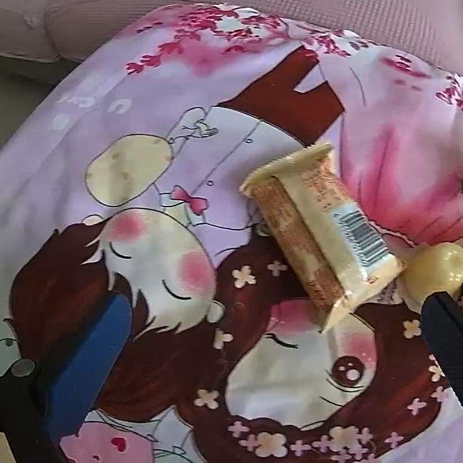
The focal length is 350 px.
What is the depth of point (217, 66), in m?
0.294
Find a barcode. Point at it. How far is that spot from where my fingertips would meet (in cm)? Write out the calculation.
Where the fingertips would meet: at (273, 286), depth ≈ 13.1 cm
Barcode: at (367, 244), depth ≈ 18.3 cm
Forward = object depth − fingertip depth = 18.3 − 13.1 = 5.2 cm
Right of the fingertips ≈ 5.1 cm
Down from the fingertips ≈ -0.8 cm
Straight-line distance = √(forward² + right² + down²) = √(5.2² + 5.1² + (-0.8)²) = 7.3 cm
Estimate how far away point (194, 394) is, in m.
0.166
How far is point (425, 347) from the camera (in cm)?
18.0
